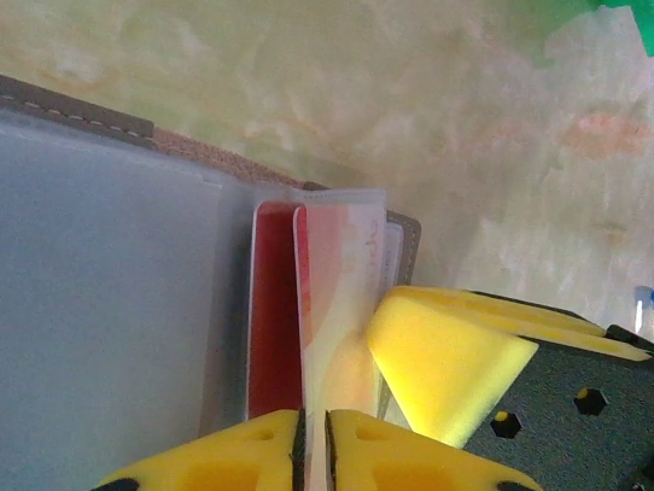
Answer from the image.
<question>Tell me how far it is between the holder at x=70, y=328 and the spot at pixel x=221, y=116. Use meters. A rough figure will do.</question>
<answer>0.05 meters</answer>
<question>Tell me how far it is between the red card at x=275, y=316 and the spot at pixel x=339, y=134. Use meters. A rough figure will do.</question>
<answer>0.05 meters</answer>
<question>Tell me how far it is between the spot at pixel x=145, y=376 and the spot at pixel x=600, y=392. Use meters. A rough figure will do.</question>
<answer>0.09 meters</answer>
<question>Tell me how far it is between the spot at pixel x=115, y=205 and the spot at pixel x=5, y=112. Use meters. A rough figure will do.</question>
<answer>0.02 meters</answer>
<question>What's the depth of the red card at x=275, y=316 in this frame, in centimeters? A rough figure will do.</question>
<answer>11 centimeters</answer>
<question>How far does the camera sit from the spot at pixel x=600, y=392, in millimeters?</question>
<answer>101 millimeters</answer>
